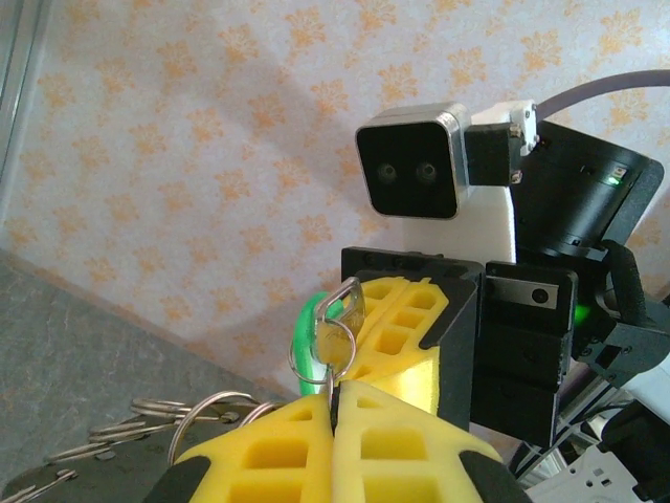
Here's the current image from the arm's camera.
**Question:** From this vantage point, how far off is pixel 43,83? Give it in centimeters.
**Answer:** 59.4 cm

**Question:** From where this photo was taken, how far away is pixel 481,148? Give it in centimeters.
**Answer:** 15.4 cm

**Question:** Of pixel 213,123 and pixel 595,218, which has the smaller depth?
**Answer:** pixel 595,218

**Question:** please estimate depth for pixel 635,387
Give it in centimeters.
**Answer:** 28.2 cm

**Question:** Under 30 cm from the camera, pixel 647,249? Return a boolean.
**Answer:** false

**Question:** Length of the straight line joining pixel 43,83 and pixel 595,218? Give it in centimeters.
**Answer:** 71.1 cm

